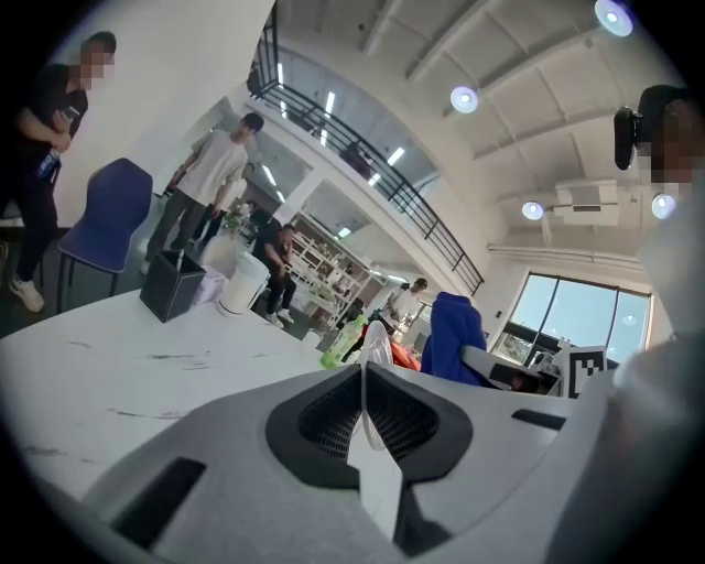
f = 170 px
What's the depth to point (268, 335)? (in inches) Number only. 18.6
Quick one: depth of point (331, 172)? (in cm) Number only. 278.5
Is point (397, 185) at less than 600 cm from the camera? Yep.
